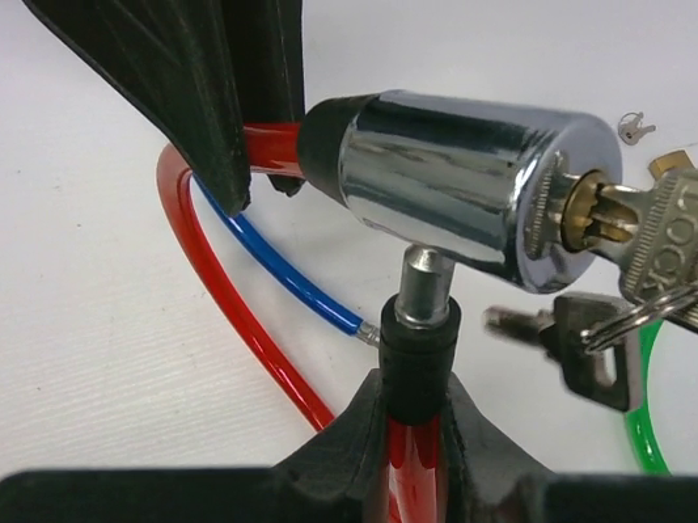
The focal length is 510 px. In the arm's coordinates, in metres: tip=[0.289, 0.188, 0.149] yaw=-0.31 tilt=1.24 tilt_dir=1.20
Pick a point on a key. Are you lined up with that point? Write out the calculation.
Key: pixel (679, 216)
Spot straight below the gripper: (414, 384)
Gap right in the picture ≈ 0.023 m
Gap up in the picture ≈ 0.003 m
Picture right, in the arm's axes = (cos(yaw), sin(yaw)) = (cos(-0.31), sin(-0.31)) = (0.952, -0.305)
Picture up, in the arm's axes = (-sin(yaw), cos(yaw)) = (0.305, 0.952)
Move = gap right × picture right + gap up × picture up = 0.023 × (0.952, -0.305) + 0.003 × (0.305, 0.952) = (0.023, -0.004) m
New position = tip + move = (0.289, 0.188) + (0.023, -0.004) = (0.312, 0.184) m
Distance to move = √(0.023² + (-0.004)²) = 0.023 m
Lined up (within 0.02 m)? 0.023 ≥ 0.02, so no
